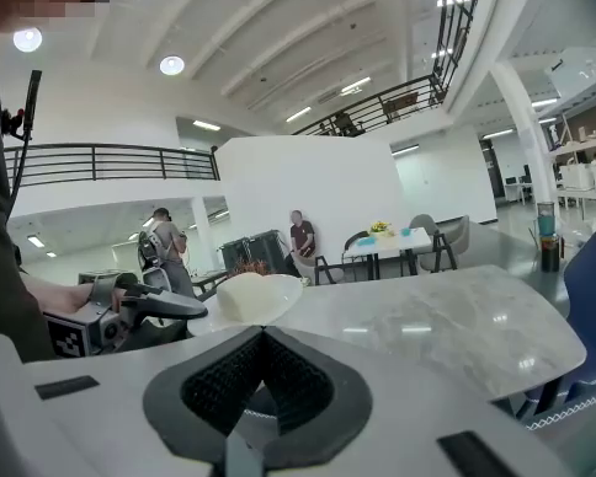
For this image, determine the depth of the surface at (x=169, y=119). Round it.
Maybe 3.6 m.
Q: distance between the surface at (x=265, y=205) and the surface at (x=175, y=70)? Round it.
Just about 3.7 m.
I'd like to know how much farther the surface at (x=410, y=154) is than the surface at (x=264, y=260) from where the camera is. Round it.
1.0 m farther.
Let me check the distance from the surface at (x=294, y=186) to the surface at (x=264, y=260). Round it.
I get 1.6 m.
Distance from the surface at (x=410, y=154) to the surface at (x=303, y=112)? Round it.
It's about 4.6 m.
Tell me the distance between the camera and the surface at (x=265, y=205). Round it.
That's 4.1 m.
